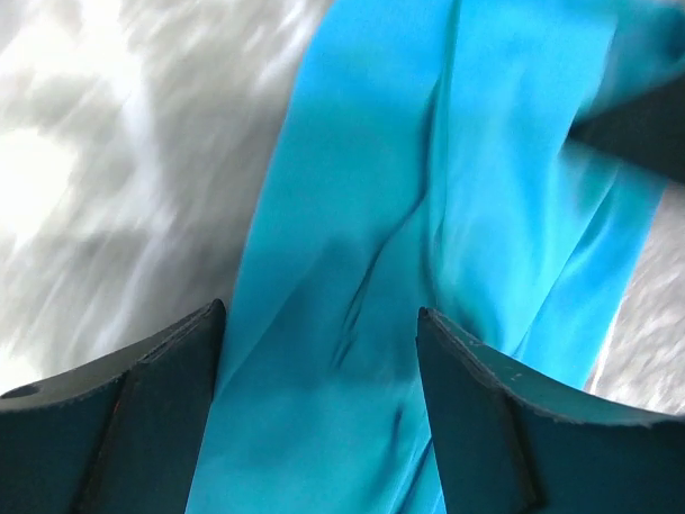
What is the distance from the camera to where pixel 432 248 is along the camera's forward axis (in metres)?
0.173

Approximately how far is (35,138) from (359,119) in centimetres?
10.1

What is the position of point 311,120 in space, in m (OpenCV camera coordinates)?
(-0.011, -0.047, 0.152)

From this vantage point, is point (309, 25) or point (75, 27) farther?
point (309, 25)

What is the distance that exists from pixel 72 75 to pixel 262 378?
4.41 inches

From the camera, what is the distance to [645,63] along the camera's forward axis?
0.218 metres

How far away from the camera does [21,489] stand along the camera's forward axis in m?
0.058

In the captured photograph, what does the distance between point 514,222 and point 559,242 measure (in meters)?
0.035

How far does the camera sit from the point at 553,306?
21.4cm

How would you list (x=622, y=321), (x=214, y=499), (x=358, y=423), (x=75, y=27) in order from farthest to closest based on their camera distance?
(x=622, y=321) → (x=358, y=423) → (x=214, y=499) → (x=75, y=27)

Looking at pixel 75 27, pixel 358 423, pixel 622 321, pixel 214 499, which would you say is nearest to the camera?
pixel 75 27

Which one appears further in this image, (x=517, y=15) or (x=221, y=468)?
(x=517, y=15)

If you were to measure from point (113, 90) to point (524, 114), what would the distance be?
0.152 meters

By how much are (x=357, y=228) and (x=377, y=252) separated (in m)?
0.012

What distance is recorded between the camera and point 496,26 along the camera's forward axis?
0.566 ft

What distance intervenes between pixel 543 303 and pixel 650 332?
0.121 meters

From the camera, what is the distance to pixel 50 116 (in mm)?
124

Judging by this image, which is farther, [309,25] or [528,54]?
[528,54]

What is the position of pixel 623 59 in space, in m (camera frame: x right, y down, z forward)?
(0.135, -0.095, 0.212)

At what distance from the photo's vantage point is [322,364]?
164 millimetres

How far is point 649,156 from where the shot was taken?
0.160 m

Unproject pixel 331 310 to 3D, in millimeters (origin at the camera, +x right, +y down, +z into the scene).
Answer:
(-4, 20, 162)

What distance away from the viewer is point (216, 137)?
14.5 cm
